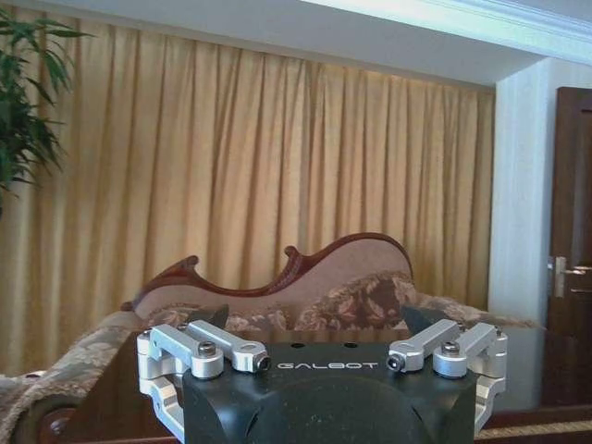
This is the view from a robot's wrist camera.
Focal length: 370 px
What's the depth to the sofa near x=305, y=295? Reply in plain English.
Somewhere near 2.11m.
What is the distance between the camera and the surface at x=399, y=21? Reply in plain English.
Close to 2.02m.
Please tell me the depth of the surface at x=82, y=140 as seen from the camera. Reply in plain English.
Estimated at 2.33m.
Estimate the distance that separates the sofa near x=305, y=295 and the surface at x=548, y=67. Reply in plain English.
I get 2.10m.
Find the distance between the surface at x=535, y=284 and the camera. Reply in plain English.
I'd say 2.28m.
The surface at x=427, y=282 is it farther from camera than the surface at x=548, y=67?
yep
distance camera the surface at x=371, y=142
Reply in plain English.
It's about 2.89m away.
